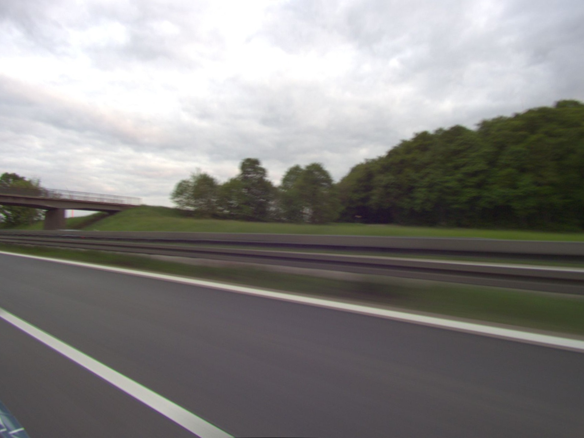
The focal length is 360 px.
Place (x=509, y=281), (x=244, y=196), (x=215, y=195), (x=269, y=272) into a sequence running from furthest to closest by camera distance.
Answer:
1. (x=244, y=196)
2. (x=215, y=195)
3. (x=269, y=272)
4. (x=509, y=281)

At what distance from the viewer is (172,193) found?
65.5m

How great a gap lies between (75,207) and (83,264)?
47.9 m

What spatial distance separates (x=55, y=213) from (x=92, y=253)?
44867 mm

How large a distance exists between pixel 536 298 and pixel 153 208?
63.1 meters

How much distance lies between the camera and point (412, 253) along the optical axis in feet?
28.2

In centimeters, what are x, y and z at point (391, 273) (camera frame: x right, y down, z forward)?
(179, 96, 664)

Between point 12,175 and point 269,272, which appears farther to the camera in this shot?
point 12,175

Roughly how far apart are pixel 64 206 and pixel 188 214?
20537 mm

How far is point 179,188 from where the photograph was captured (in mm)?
65412

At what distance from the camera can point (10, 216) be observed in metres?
70.8

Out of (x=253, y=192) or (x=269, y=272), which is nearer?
(x=269, y=272)

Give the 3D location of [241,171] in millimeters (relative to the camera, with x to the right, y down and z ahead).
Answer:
(-10864, -9953, 77198)

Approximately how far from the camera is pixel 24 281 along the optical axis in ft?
30.8

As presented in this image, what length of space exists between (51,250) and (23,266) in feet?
21.8

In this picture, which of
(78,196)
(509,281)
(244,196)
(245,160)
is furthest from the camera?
(245,160)

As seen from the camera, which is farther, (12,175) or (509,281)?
(12,175)

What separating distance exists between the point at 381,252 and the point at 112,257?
12.6 metres

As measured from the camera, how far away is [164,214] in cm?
6252

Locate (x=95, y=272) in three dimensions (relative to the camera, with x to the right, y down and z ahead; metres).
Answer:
(-6.11, 1.61, 11.05)

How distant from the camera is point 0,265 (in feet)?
43.4

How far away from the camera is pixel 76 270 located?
11.5m

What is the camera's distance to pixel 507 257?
7.50m
